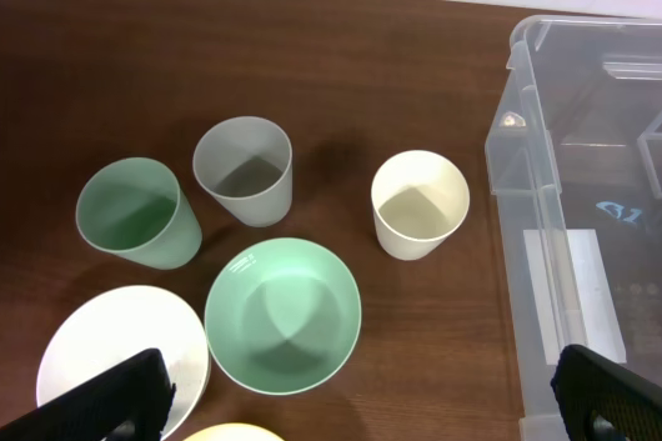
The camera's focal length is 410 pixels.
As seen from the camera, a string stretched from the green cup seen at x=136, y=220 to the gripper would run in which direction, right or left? Right.
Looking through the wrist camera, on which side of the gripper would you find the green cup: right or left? Left.
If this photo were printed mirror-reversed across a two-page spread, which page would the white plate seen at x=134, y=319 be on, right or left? Right.
